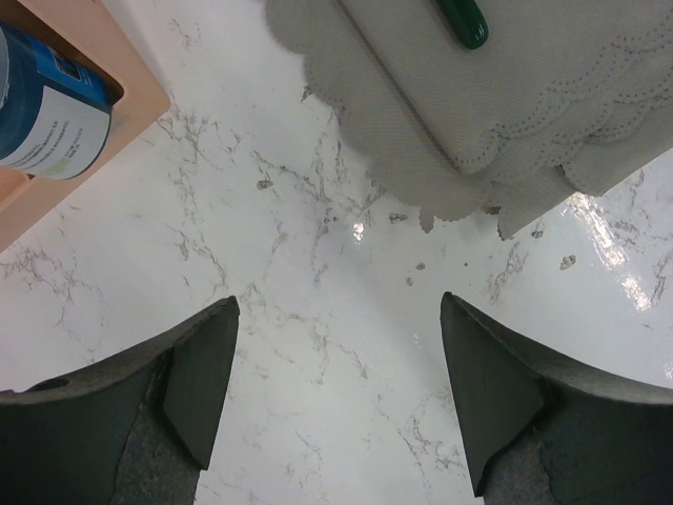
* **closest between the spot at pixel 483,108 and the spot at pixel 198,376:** The spot at pixel 198,376
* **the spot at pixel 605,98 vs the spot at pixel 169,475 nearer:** The spot at pixel 169,475
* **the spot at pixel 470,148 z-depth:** 22.1 centimetres
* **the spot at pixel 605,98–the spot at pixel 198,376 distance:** 23.3 centimetres
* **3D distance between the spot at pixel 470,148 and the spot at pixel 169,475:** 19.9 centimetres
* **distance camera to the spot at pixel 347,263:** 26.1 centimetres
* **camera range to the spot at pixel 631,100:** 21.0 centimetres
